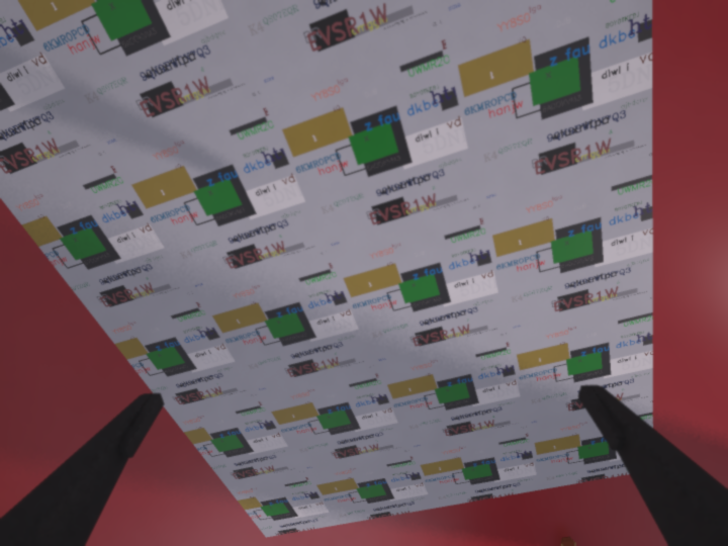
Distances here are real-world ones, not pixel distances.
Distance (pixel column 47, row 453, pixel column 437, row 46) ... 25.5 cm
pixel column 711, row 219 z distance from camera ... 13.5 cm
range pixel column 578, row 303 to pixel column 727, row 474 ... 13.8 cm
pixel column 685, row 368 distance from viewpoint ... 16.5 cm
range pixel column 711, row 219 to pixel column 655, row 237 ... 1.8 cm
